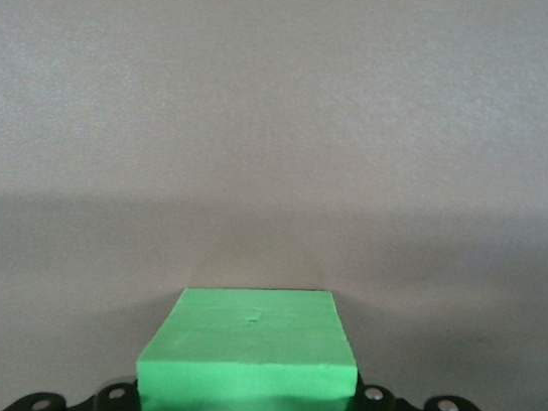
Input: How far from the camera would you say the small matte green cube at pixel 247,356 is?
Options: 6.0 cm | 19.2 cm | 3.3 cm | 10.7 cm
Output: 10.7 cm
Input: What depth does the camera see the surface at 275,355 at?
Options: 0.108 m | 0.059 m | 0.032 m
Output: 0.108 m
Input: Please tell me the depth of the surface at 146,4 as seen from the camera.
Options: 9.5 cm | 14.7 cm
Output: 14.7 cm
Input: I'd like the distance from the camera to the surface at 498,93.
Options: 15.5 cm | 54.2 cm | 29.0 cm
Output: 15.5 cm
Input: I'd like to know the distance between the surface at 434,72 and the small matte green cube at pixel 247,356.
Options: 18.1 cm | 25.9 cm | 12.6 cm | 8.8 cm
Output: 12.6 cm
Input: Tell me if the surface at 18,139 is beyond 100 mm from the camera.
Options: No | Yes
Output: Yes
